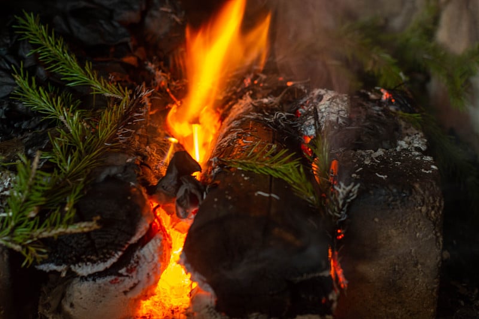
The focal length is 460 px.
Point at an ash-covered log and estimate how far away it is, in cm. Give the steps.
Pixel: (259, 234)
Edge pixels: (230, 112), (284, 316)
Size in the image = sqrt((284 - 230)^2 + (316 - 112)^2) = 211 px
Real size ≈ 14.8 cm
Distance = focal length * real size / size in the image = 460 * 14.8 / 211 = 32.3 cm
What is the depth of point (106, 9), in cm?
49.0
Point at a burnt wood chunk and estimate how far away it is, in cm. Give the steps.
Pixel: (111, 234)
Edge pixels: (46, 270), (141, 190)
Size in the image = sqrt((141 - 46)^2 + (270 - 190)^2) = 124 px
Real size ≈ 8.9 cm
Distance = focal length * real size / size in the image = 460 * 8.9 / 124 = 33.0 cm
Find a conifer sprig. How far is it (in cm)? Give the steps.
Pixel: (63, 57)
Edge pixels: (16, 18), (121, 98)
Size in the image = sqrt((121 - 16)^2 + (98 - 18)^2) = 132 px
Real size ≈ 11.5 cm
Distance = focal length * real size / size in the image = 460 * 11.5 / 132 = 40.1 cm
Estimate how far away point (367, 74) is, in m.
0.514
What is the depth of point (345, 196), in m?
0.346
